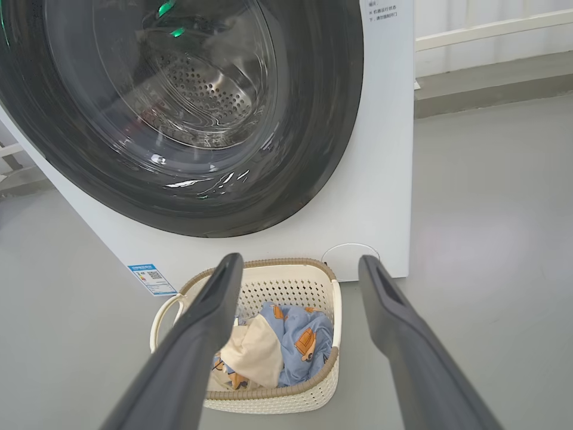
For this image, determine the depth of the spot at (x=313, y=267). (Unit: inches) The spot at (x=313, y=267) sits about 19.8 inches away.
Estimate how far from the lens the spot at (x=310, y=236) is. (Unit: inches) Its depth is about 20.4 inches.
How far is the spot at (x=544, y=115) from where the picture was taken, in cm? It's 90.9 centimeters away.
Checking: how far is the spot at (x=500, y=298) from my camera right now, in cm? 50.2 centimeters or so.
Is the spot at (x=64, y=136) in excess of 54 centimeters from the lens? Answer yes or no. No.
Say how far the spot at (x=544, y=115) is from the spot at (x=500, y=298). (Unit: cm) Roughly 76.3 centimeters.
